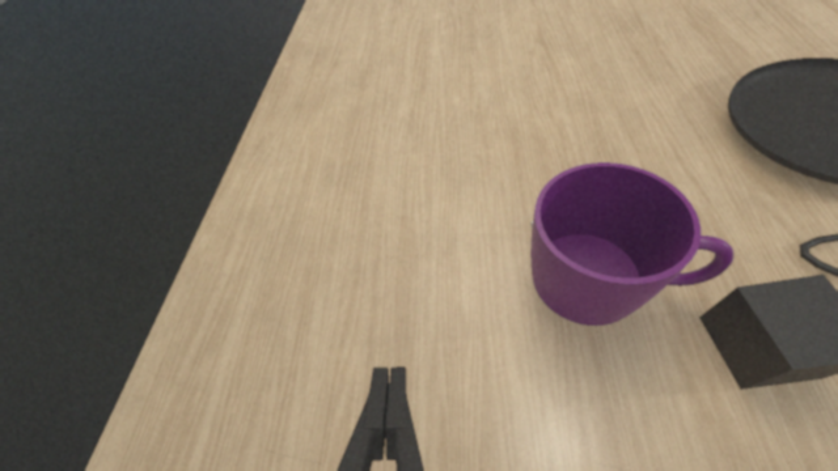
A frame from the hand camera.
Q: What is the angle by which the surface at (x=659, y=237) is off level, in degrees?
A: 86
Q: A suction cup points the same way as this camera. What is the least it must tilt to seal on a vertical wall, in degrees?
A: 54
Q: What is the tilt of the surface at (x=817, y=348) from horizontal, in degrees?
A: 0
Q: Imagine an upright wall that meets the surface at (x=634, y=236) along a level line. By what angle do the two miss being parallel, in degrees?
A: 6
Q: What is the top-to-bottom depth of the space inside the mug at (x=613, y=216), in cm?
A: 8.1
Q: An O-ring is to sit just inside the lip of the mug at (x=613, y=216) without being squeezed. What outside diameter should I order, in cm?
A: 9.2
